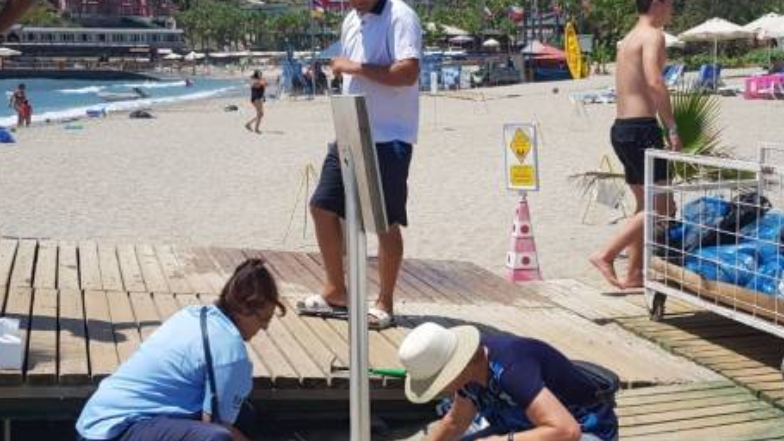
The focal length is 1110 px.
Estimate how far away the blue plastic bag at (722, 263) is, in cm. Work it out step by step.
Edges: (687, 255), (757, 269)
Physical span: about 36.2 cm
Span in the image = sqrt((757 - 687)^2 + (269 - 255)^2) = 71 px
Depth = focal length * physical span / span in the image = 1110 * 36.2 / 71 = 565.9 cm
